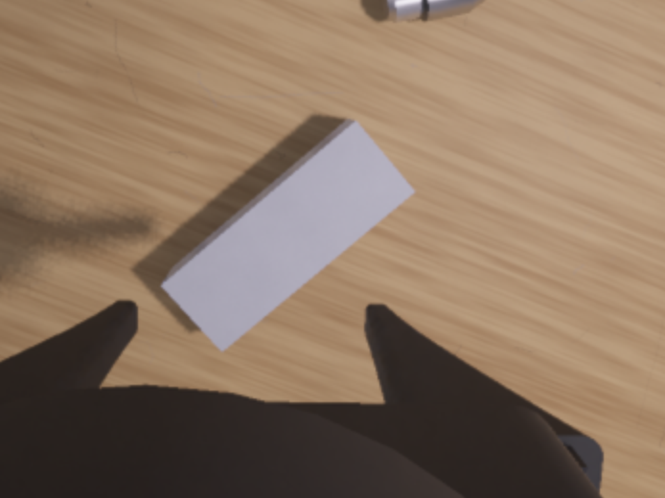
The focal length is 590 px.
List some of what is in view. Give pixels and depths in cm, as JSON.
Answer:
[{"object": "block", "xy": [286, 234], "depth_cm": 22.1}]

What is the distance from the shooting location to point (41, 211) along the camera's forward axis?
0.235 m

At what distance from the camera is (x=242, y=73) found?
9.00 inches

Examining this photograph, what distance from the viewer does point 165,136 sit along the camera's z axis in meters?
0.232

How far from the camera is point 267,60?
0.228 m

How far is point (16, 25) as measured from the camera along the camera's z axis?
0.216 m

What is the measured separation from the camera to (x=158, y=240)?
0.795ft

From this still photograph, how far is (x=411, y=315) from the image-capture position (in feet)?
0.854

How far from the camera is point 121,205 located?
23.7 centimetres
